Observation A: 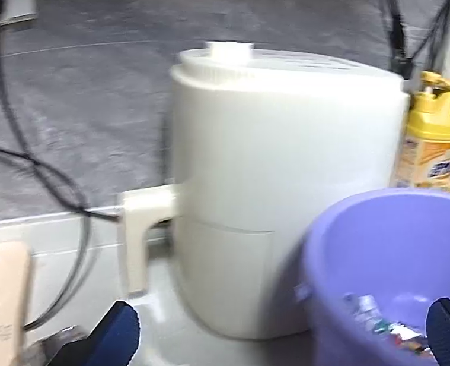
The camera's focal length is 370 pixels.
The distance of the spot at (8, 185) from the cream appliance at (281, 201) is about 361 millimetres.
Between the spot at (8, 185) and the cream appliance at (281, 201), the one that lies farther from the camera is the spot at (8, 185).
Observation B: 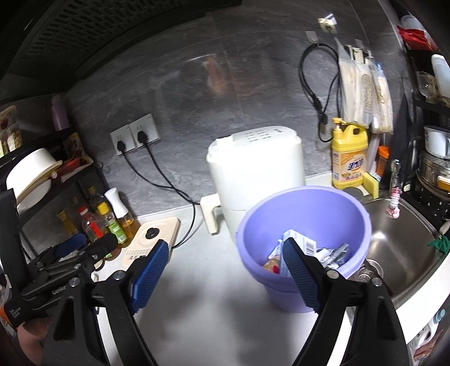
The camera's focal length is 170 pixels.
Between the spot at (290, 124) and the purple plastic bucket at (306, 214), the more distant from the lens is the spot at (290, 124).
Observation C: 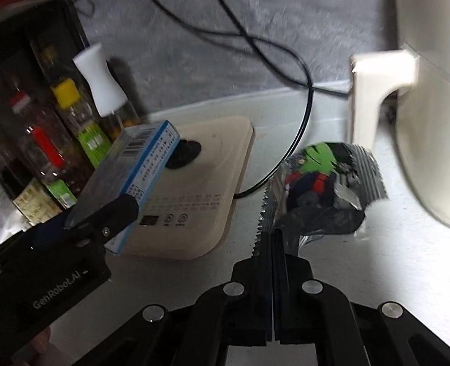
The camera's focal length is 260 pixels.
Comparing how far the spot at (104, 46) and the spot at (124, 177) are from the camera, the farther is the spot at (104, 46).
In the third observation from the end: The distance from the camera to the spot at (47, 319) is 350 millimetres.
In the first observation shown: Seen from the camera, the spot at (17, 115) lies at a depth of 388 millimetres.
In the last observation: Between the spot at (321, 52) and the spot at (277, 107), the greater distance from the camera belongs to the spot at (277, 107).
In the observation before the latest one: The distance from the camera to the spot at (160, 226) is 573 millimetres.
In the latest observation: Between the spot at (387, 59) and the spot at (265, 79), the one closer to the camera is the spot at (387, 59).
